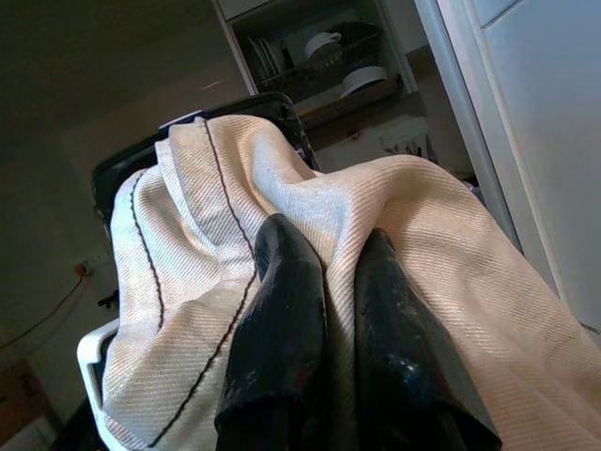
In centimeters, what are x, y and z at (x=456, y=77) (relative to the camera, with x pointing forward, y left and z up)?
(39.8, -16.5, 15.0)

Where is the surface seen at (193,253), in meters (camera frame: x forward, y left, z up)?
(0.118, 0.033, -0.010)

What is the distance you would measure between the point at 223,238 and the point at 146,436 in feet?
0.19

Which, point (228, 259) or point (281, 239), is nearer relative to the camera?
point (281, 239)

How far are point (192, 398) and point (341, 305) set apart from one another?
34 mm

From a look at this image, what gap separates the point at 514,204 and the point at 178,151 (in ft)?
1.23

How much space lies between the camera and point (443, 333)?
0.199 feet

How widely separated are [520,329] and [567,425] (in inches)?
1.11

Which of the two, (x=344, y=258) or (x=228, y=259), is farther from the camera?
(x=228, y=259)

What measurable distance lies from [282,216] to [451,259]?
0.05 meters

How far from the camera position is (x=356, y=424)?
6.0 cm

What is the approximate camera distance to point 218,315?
89 millimetres

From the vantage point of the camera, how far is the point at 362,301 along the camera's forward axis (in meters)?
0.07

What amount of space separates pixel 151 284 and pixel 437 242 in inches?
3.40

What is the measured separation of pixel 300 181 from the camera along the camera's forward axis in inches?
4.26

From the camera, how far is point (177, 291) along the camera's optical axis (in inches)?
4.57

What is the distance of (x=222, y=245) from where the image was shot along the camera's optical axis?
116 mm

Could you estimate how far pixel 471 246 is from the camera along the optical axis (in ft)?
0.34

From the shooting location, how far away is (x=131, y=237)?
0.411ft

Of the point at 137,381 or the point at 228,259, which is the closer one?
the point at 137,381

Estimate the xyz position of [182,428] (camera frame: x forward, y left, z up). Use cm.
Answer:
(7.3, 2.3, -4.0)
